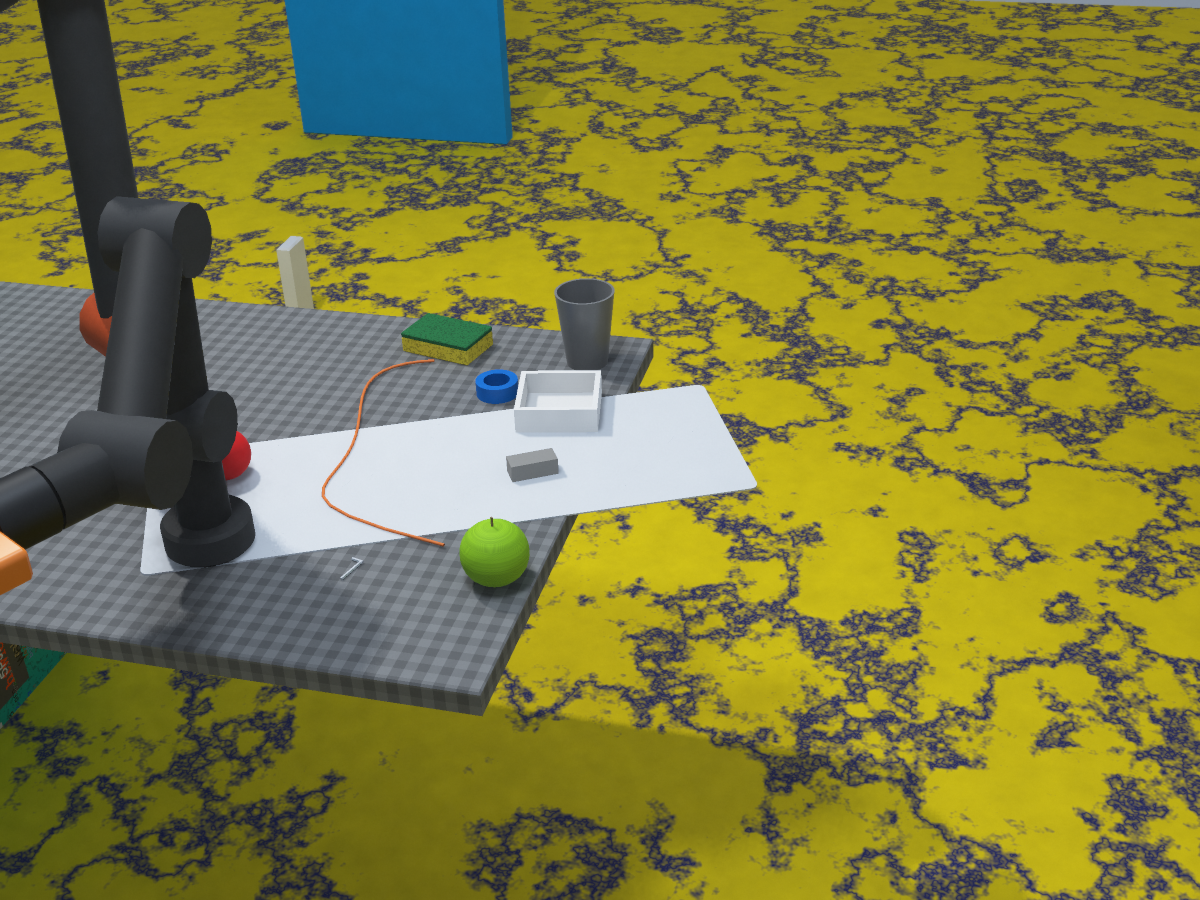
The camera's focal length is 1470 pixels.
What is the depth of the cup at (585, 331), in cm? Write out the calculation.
Real span ≈ 11.4 cm
Opposite edges: (583, 278), (588, 369)
Span in the image = √((588 − 583)² + (369 − 278)²) = 91 px
Distance from the camera = focal length × real span / span in the image = 1470 × 11.4 / 91 = 184.2 cm
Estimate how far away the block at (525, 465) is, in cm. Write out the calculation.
Real span ≈ 5.6 cm
Opposite edges: (507, 469), (557, 460)
Span in the image = √((557 − 507)² + (469 − 460)²) = 51 px
Distance from the camera = focal length × real span / span in the image = 1470 × 5.6 / 51 = 161.4 cm
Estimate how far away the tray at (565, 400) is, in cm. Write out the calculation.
Real span ≈ 10.4 cm
Opposite edges: (515, 401), (600, 400)
Span in the image = √((600 − 515)² + (401 − 400)²) = 85 px
Distance from the camera = focal length × real span / span in the image = 1470 × 10.4 / 85 = 179.9 cm
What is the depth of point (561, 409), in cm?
167.1
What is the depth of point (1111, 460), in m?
2.788
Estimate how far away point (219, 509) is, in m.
1.479
